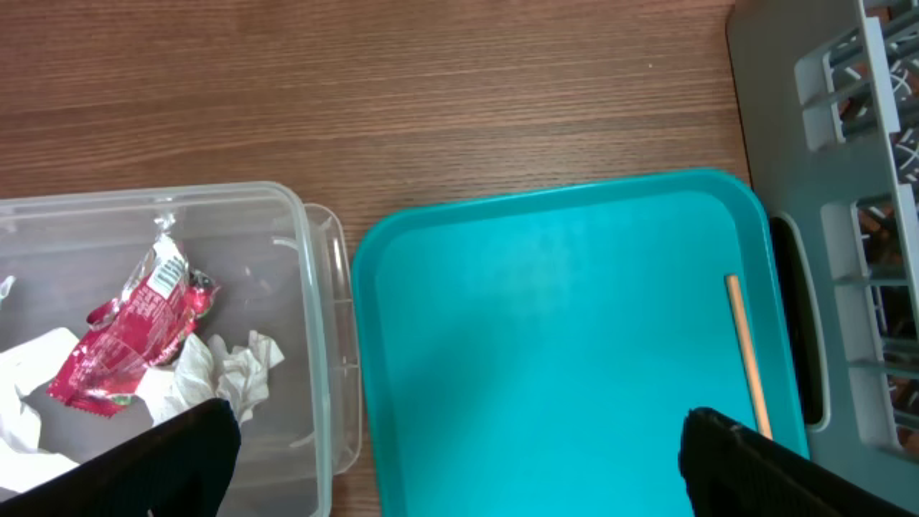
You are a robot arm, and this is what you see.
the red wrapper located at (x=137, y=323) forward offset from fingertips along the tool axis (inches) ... 7
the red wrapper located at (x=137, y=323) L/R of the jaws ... left
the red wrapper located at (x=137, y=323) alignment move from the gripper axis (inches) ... 8 left, 4 down
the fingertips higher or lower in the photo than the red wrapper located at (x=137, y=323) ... lower
